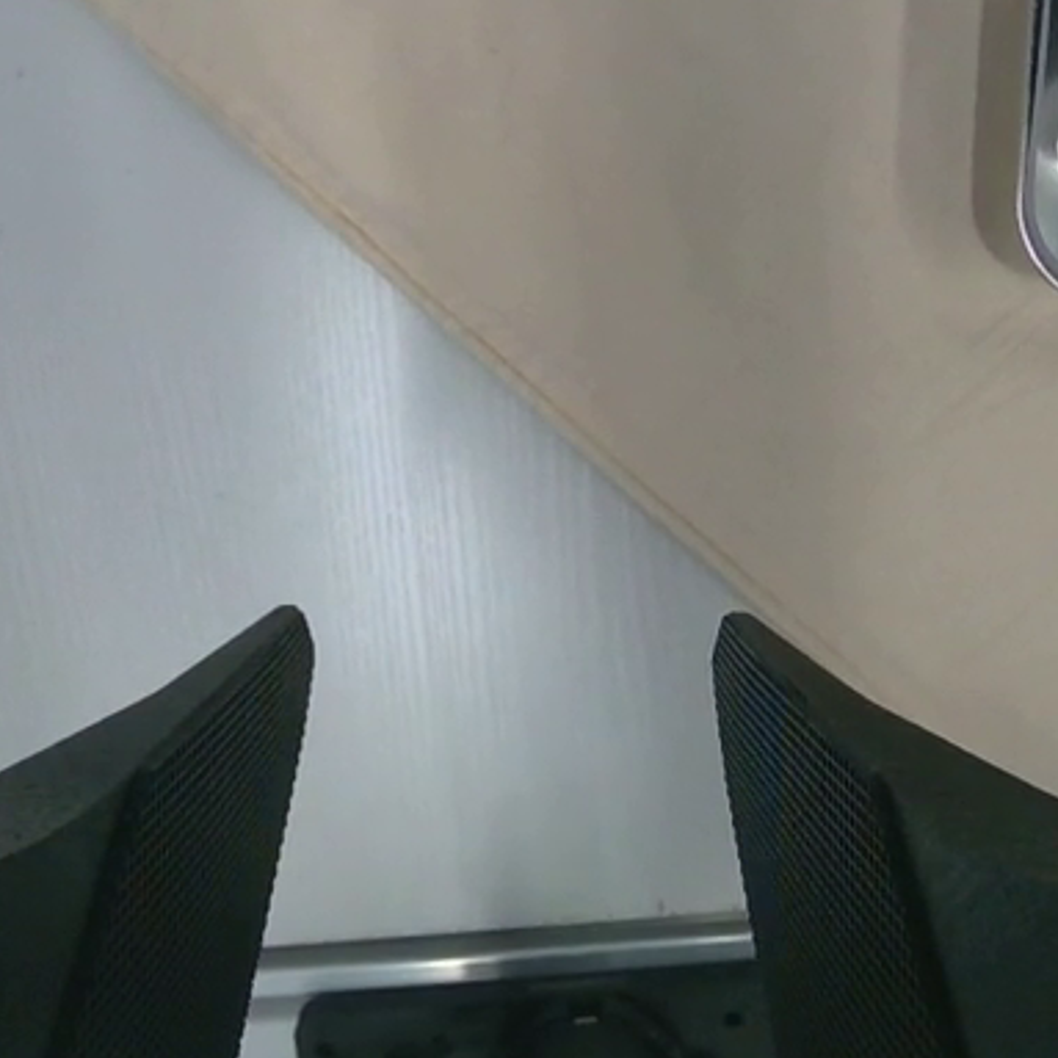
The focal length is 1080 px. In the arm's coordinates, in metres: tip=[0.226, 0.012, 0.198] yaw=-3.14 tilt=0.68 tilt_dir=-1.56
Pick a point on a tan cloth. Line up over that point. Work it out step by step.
Tan cloth: pixel (625, 78)
Going straight down, the gripper lands at: (520, 437)
Gap right in the image: about 0.029 m
Gap up in the image: about 0.105 m
Image right, in the arm's axes = (cos(yaw), sin(yaw)) = (cos(-3.14), sin(-3.14)) = (-1.000, -0.002)
Image up, in the arm's axes = (-sin(yaw), cos(yaw)) = (0.002, -1.000)
Move = gap right * image right + gap up * image up = 0.029 * (-1.000, -0.002) + 0.105 * (0.002, -1.000) = (-0.029, -0.105) m
Target = tip + move = (0.226, 0.012) + (-0.029, -0.105) = (0.197, -0.093) m
Length of the move = sqrt((-0.029)^2 + (-0.105)^2) = 0.109 m
Already lined up (within 0.02 m)? 0.109 >= 0.02, so no
